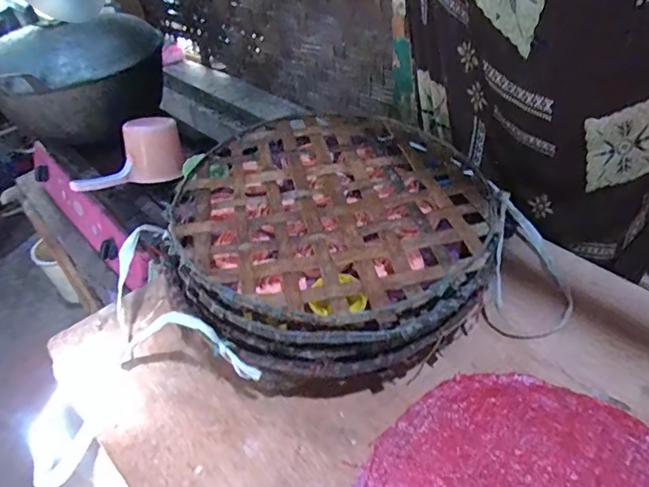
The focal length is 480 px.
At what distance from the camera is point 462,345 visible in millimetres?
613

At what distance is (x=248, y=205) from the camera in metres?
0.624

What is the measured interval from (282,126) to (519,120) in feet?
1.123

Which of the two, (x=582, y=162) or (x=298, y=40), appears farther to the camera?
(x=298, y=40)

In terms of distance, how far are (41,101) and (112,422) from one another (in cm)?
82.6

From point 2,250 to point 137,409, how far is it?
2107mm

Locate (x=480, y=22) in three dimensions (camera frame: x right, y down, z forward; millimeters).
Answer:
(209, -295, 641)

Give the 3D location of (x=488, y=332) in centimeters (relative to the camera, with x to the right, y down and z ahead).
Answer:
(21.0, 11.4, 61.7)

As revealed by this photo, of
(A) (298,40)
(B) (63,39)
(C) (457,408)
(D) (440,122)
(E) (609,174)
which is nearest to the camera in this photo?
(C) (457,408)

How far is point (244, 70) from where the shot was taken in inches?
51.38

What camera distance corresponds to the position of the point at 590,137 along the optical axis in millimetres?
612

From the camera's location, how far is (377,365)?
1.716 feet

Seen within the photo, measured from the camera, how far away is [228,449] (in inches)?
21.54

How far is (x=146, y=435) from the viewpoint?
56.3cm

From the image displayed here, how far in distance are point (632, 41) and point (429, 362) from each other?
434 mm

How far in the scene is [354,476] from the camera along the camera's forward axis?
1.676 feet

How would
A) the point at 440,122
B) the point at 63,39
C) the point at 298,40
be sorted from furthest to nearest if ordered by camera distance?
the point at 298,40, the point at 63,39, the point at 440,122

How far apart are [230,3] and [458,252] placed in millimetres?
893

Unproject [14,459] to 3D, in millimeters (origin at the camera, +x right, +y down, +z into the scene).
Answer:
(-945, 659, 1479)

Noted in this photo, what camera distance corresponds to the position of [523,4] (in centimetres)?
58.7

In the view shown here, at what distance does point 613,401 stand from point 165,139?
0.921 metres

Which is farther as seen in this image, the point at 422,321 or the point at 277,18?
the point at 277,18

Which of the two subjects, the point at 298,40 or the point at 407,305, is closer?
the point at 407,305
